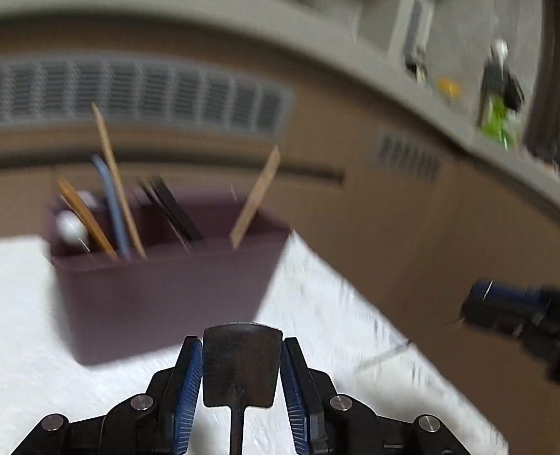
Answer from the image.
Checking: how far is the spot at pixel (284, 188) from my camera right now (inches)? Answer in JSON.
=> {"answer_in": 20.1}
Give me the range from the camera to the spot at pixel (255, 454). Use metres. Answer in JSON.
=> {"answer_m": 0.182}
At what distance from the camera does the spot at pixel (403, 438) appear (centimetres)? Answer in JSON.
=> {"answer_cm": 6.2}
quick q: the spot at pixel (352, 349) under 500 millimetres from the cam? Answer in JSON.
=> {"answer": true}
